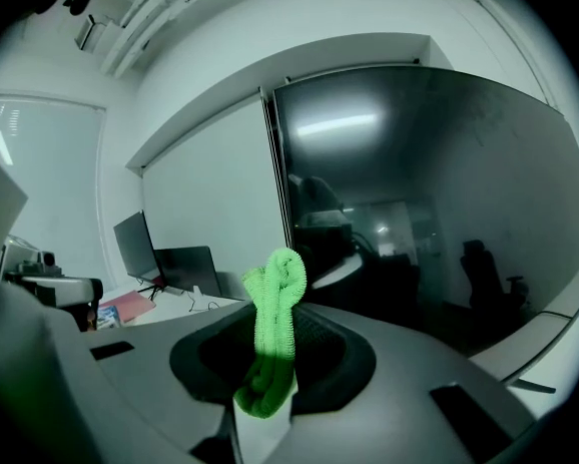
Operator: Please tell me the depth of the surface at (397, 238) as seen from the camera. Answer in mm.
Robot: Its depth is about 94mm.
Operator: I want to know how far the surface at (402, 136) is from the camera. Answer in mm.
Robot: Its depth is about 87mm.
Operator: How far does the surface at (287, 276) lie from the point of view of this shot, in mm?
Robot: It's about 96mm away.
